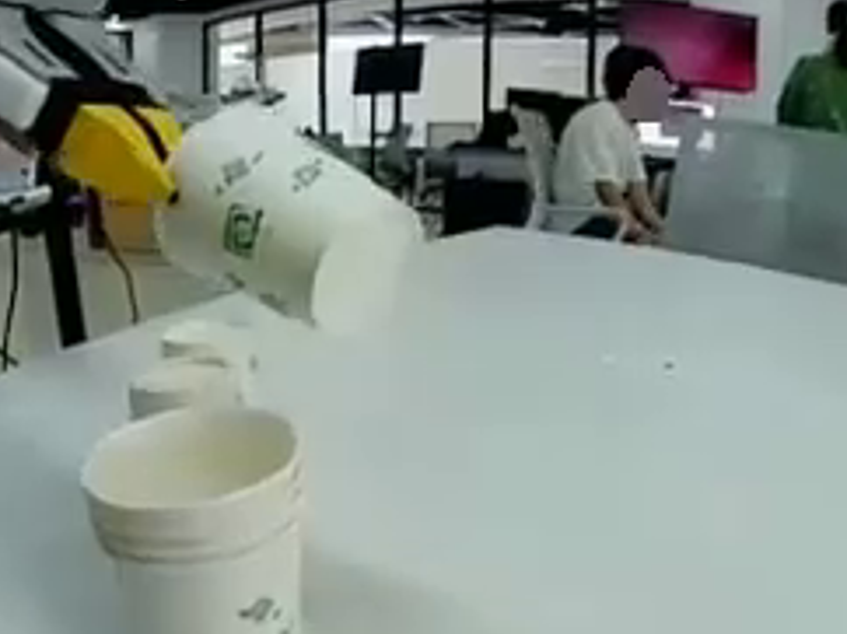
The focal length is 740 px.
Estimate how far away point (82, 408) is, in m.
0.53
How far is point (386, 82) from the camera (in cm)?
431.2
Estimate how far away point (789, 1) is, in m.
3.82
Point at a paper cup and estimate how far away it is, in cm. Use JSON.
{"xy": [267, 215], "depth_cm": 22.9}
